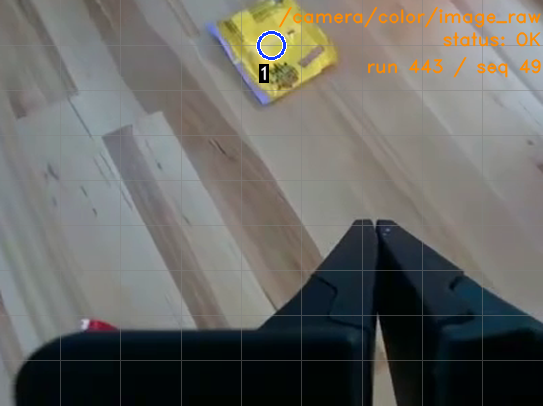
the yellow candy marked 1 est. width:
0.07 m.
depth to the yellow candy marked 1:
0.34 m.
